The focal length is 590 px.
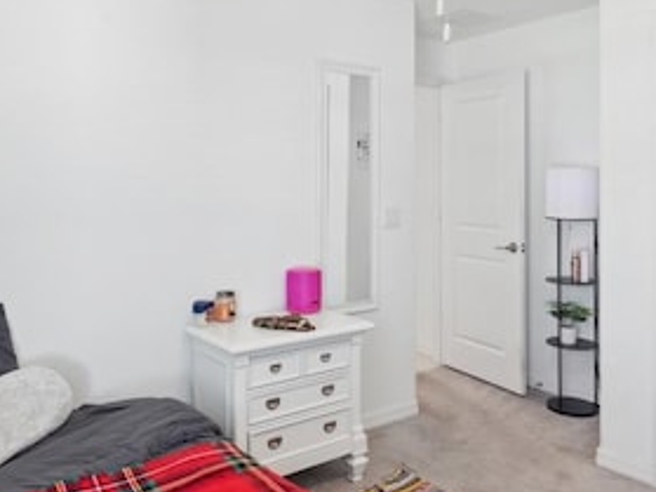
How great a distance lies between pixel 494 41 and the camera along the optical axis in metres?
4.29

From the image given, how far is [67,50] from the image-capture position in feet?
7.88

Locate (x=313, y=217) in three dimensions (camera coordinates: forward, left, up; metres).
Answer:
(3.26, 0.08, 0.17)

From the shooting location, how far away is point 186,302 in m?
2.85

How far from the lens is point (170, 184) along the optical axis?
9.01 feet

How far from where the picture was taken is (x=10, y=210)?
234cm

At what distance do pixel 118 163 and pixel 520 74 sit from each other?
2780 millimetres

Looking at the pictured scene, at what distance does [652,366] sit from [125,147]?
2656mm

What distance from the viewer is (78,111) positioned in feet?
8.07

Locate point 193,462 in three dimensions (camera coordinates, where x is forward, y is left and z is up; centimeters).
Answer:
(177, 39, -62)

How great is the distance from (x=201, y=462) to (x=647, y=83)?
8.35 feet

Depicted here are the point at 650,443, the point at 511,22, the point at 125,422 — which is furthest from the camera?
the point at 511,22

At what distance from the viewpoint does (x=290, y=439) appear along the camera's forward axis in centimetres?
274

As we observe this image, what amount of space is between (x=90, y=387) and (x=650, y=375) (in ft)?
8.42

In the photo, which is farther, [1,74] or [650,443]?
[650,443]

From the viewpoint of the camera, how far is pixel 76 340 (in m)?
2.53

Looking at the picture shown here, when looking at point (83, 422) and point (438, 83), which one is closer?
point (83, 422)

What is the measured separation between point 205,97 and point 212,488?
182 centimetres

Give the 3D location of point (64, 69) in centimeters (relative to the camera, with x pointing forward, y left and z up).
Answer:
(240, 111, 75)

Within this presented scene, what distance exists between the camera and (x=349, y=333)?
112 inches

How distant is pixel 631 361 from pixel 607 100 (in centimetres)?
129

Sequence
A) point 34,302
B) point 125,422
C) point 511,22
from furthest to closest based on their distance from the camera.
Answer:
point 511,22
point 34,302
point 125,422

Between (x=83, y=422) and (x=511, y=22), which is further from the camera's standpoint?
(x=511, y=22)
